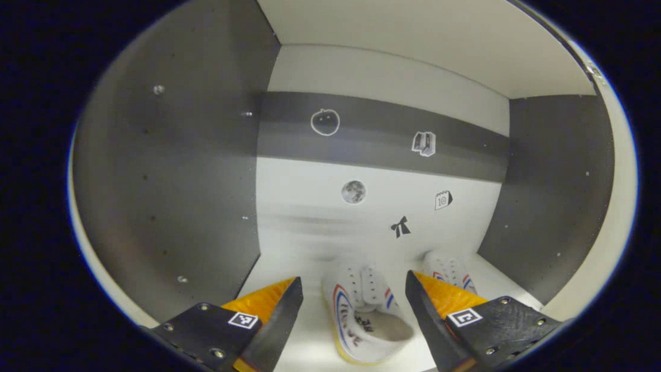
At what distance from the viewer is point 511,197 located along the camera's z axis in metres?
0.28

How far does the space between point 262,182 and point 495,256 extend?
1.778ft

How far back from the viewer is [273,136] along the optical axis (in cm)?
29.8

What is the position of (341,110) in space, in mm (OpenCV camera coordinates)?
(16, -137, 286)

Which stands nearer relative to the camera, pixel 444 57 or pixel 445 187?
pixel 444 57

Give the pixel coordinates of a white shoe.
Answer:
[364, 316]

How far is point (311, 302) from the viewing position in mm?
243

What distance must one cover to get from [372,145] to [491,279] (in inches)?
16.15

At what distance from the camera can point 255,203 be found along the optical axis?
0.32 m

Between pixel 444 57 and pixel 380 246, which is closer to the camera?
pixel 444 57

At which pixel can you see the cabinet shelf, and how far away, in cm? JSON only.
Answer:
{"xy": [299, 264], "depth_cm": 34.2}

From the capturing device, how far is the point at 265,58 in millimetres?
222

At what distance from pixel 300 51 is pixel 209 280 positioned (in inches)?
16.32

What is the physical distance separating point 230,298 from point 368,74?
456 millimetres

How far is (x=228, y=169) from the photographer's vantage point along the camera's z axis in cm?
21.7

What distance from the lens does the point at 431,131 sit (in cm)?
28.9

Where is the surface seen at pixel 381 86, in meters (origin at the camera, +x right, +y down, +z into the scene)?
(0.083, -0.190, 0.273)

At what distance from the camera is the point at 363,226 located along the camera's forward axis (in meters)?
0.34

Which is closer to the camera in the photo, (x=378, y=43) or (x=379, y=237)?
(x=378, y=43)
